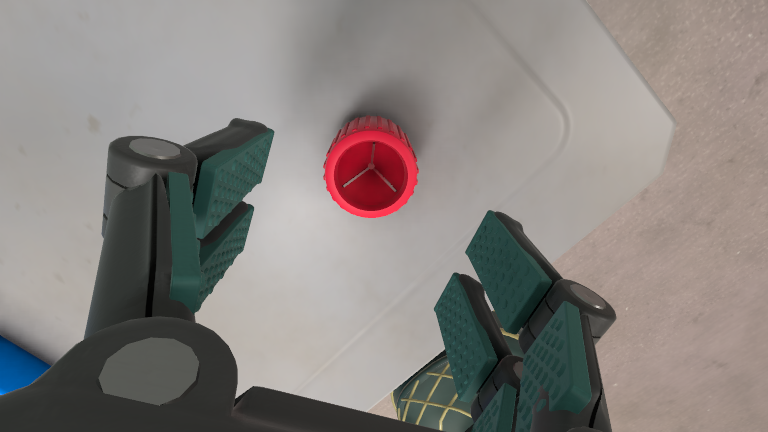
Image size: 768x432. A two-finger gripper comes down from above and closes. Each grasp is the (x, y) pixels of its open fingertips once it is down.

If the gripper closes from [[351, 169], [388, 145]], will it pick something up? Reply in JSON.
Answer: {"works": false, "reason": "too_narrow"}

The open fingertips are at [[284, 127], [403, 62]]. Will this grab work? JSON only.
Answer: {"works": false, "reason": "slips"}

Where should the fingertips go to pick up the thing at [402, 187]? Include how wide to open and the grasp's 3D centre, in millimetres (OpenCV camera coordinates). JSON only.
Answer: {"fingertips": [[310, 159], [431, 161]], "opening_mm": 76, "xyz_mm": [-8, -35, 225]}

